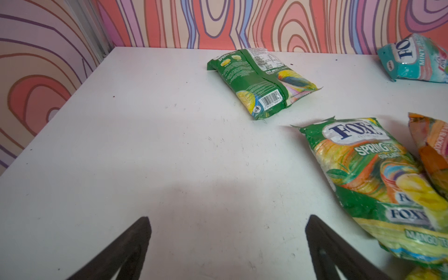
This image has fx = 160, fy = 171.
Prompt: With the camera's rightward direction counted as positive, is the sideways correction the gripper needs to line up with the teal pouch seen at (405, 63) negative or positive?
[1] positive
[2] negative
Response: 1

Prompt: Which side, right or left, should the arm veer to avoid clipping the teal pouch seen at (405, 63)?
[1] right
[2] left
Response: 2

